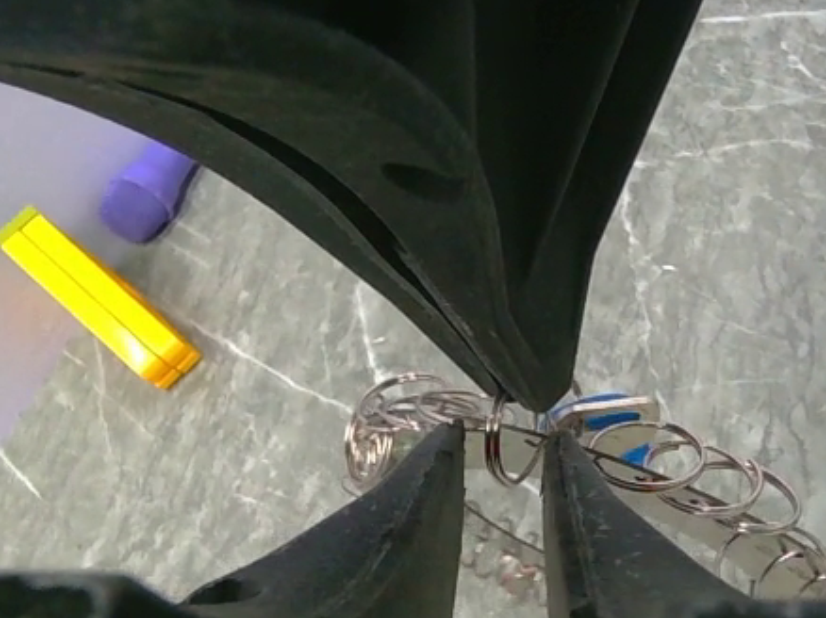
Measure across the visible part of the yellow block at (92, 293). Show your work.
True size ~ 14.6 cm
Edge pixels: (13, 220), (182, 376)
Apparent size = sqrt((182 - 13)**2 + (376 - 220)**2) = 230 px
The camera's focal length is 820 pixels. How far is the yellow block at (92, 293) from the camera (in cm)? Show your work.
Depth = focal length * true size / apparent size = 820 * 14.6 / 230 = 52.1 cm
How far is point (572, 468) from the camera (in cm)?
11.9
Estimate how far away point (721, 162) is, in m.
0.52
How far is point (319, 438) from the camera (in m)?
0.50
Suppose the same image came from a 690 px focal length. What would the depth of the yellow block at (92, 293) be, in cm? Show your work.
Depth = focal length * true size / apparent size = 690 * 14.6 / 230 = 43.8 cm
